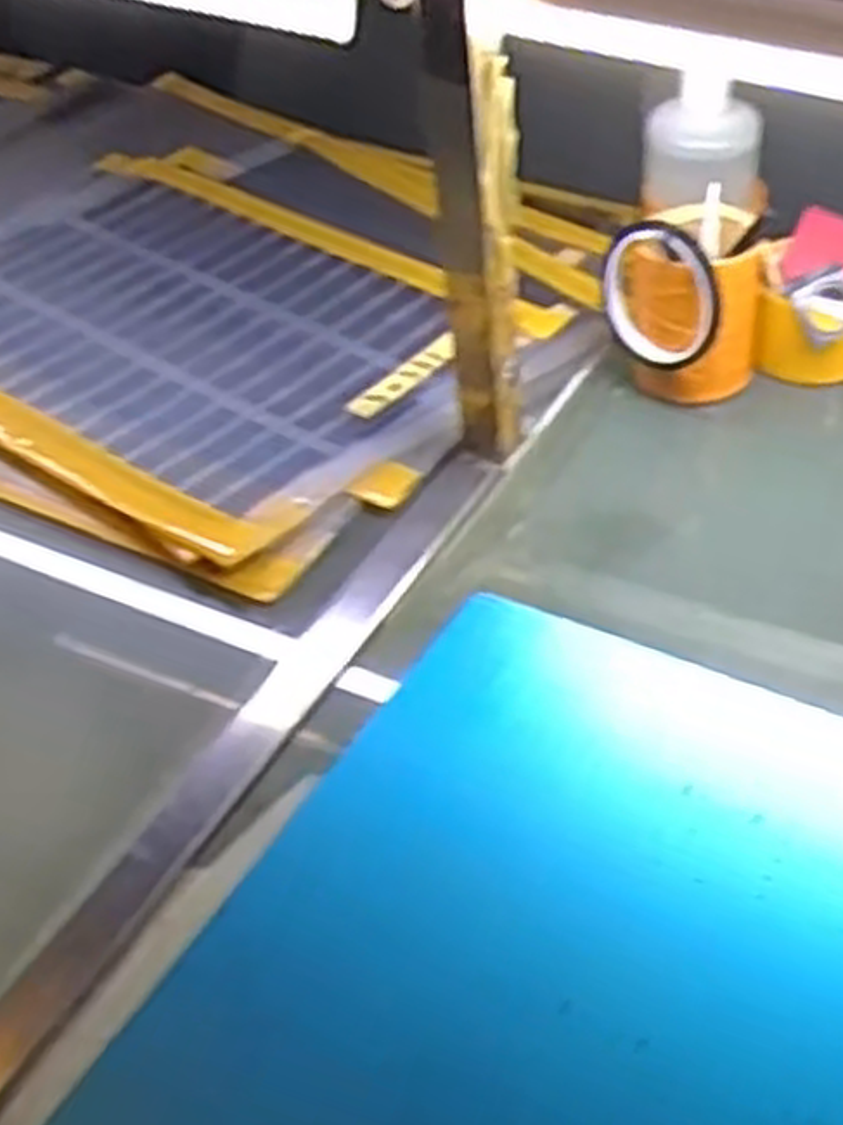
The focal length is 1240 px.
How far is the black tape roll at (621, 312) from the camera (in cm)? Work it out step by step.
Edges: (660, 220), (660, 372)
Real span ≈ 9.6 cm
Span in pixels = 372 − 220 = 152 px
Distance = focal length × real span ÷ span in pixels = 1240 × 9.6 ÷ 152 = 78.3 cm
